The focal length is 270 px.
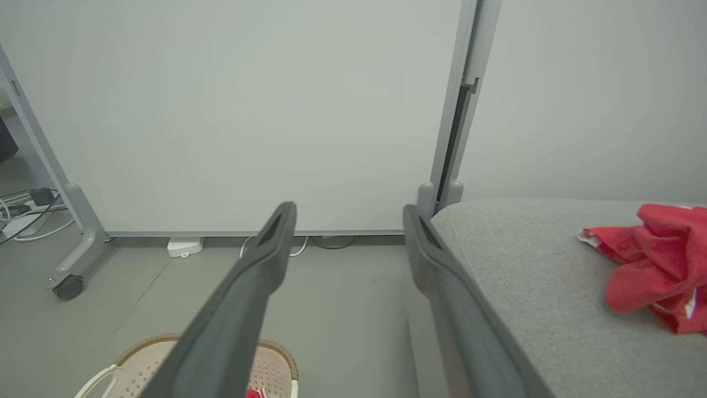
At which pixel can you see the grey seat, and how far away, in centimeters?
(530, 282), 28.9 centimeters

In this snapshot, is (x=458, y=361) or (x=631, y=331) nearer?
(x=458, y=361)

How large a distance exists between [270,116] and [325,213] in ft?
0.96

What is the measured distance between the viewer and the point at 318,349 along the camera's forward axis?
576 millimetres

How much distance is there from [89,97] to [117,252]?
18.67 inches

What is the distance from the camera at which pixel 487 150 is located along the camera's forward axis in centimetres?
66.7

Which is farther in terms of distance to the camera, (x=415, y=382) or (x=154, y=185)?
(x=154, y=185)

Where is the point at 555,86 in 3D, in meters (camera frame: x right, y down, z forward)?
(0.455, -0.245, 0.582)

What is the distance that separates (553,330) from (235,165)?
66.8 centimetres

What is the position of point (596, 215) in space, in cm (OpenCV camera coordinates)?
(36.3, 2.8, 38.6)

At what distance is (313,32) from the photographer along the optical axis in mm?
521

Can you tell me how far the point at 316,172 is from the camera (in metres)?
0.68

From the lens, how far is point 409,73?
0.57 metres

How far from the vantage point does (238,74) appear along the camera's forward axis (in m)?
0.56

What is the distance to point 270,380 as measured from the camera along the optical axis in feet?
1.49

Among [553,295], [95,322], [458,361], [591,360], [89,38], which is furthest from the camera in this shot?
[95,322]

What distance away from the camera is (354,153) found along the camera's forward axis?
2.164ft

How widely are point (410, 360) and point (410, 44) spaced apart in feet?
2.13
